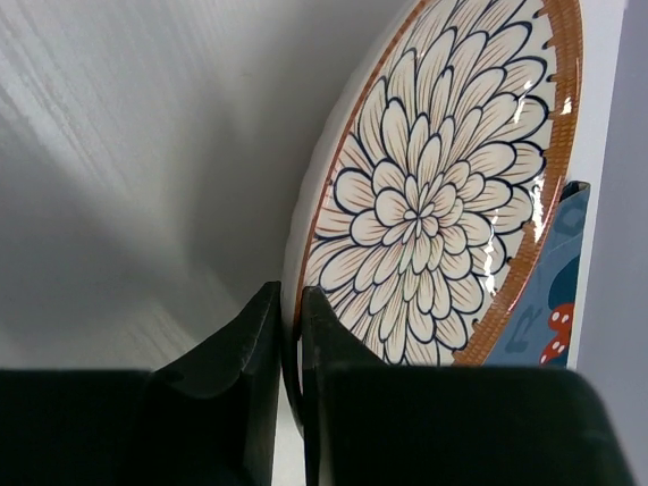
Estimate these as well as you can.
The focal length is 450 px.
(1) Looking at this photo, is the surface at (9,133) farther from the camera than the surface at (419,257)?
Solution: No.
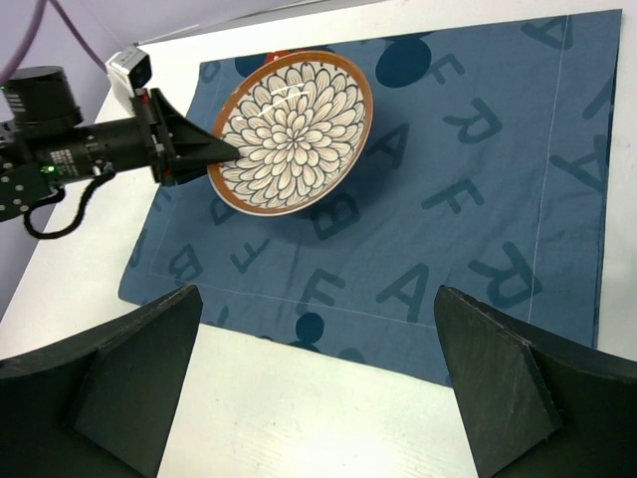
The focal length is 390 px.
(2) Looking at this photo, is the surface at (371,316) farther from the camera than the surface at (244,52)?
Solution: No.
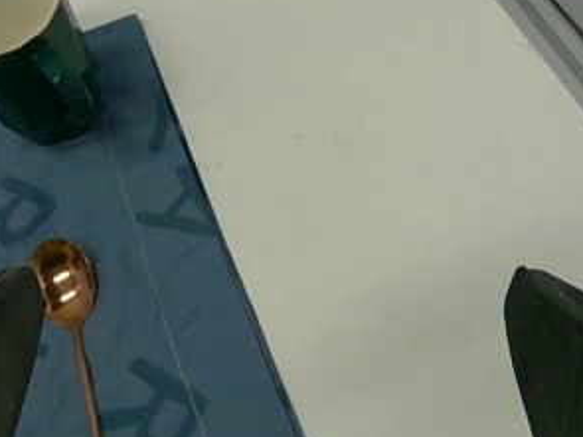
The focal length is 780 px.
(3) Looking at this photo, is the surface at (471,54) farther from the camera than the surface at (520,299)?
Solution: Yes.
